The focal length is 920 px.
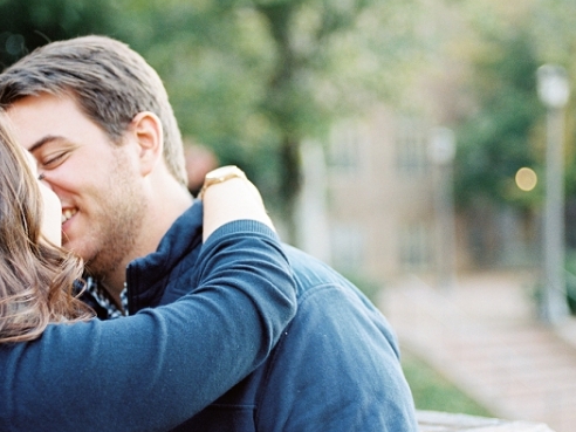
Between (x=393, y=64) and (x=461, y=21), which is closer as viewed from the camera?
(x=393, y=64)

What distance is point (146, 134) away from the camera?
2400mm

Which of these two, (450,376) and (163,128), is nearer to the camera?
(163,128)

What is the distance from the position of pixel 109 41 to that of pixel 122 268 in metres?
0.60

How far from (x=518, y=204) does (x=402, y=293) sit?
1972 cm

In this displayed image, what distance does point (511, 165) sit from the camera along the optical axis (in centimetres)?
3796

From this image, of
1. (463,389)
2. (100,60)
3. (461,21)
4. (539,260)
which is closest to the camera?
(100,60)

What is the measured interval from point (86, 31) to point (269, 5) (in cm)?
358

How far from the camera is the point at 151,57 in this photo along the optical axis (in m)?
17.0

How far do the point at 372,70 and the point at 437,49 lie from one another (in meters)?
1.52

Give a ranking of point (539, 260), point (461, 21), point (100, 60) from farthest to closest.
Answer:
point (539, 260) > point (461, 21) > point (100, 60)

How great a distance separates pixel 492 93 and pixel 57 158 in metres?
36.3

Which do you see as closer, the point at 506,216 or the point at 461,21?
the point at 461,21

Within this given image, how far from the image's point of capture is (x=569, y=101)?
32046 mm

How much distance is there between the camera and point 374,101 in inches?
769

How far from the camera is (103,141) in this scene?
7.66ft

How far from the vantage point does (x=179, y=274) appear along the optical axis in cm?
208

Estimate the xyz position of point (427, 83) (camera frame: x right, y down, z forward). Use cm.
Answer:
(603, -569, 3946)

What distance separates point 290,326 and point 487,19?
1911 centimetres

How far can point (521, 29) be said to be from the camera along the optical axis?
29750 millimetres

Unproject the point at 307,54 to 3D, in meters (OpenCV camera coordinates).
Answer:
(0.39, -3.27, 18.65)

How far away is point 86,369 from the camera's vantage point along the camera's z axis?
5.14ft

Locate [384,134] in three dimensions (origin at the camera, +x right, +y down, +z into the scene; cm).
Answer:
(424, -359, 4018)
